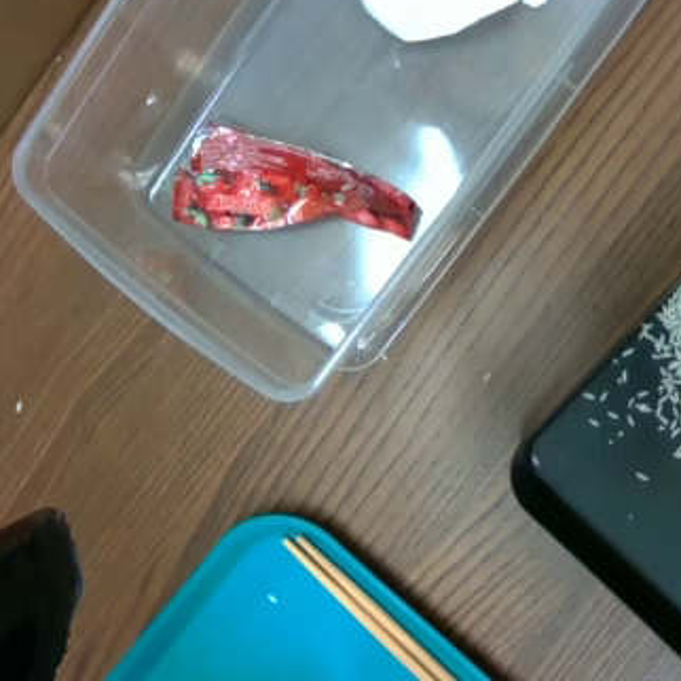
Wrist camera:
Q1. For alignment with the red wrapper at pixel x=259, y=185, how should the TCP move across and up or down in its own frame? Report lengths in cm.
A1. Aligning the claw with the red wrapper at pixel x=259, y=185 in the gripper's own frame takes 7.9 centimetres left and 2.9 centimetres down.

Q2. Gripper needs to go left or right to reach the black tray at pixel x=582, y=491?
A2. The black tray at pixel x=582, y=491 is positioned to the gripper's right.

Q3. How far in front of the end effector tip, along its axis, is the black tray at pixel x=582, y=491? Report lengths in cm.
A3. Depth-wise, along the approach, the black tray at pixel x=582, y=491 lies in front of the fingers by 22.0 centimetres.

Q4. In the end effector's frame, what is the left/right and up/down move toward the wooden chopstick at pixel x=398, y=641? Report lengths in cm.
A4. In gripper coordinates, pointing the fingers straight at the wooden chopstick at pixel x=398, y=641 calls for a shift of 0.2 centimetres left and 26.1 centimetres down.

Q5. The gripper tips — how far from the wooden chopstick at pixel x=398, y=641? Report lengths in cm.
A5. Distance from the claw tips to the wooden chopstick at pixel x=398, y=641 is estimated at 32.6 centimetres.

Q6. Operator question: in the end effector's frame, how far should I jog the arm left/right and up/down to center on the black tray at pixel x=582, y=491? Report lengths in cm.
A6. The alignment correction needed for the black tray at pixel x=582, y=491 in the gripper frame is 9.7 centimetres right and 17.6 centimetres down.

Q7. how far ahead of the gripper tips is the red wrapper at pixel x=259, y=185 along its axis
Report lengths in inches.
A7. Only counting the approach direction, the red wrapper at pixel x=259, y=185 is forward of the fingertip plane by 11.6 inches.

